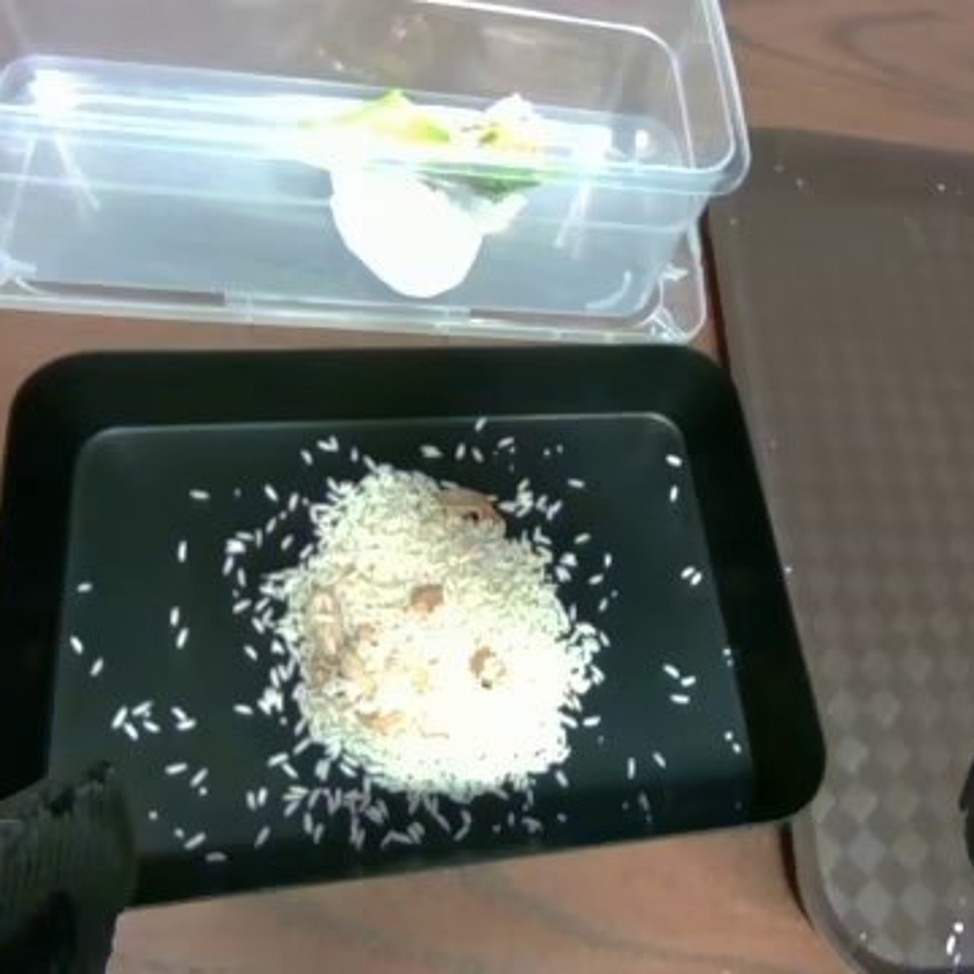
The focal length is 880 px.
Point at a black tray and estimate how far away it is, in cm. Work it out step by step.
Pixel: (142, 428)
Edges: (382, 351), (394, 868)
Size in the image = √((394 - 382)² + (868 - 351)²) = 517 px
True size ≈ 18.9 cm
Distance from the camera = focal length · true size / size in the image = 880 · 18.9 / 517 = 32.2 cm
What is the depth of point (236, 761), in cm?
30.0
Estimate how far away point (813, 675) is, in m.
0.35
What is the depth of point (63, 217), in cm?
32.4
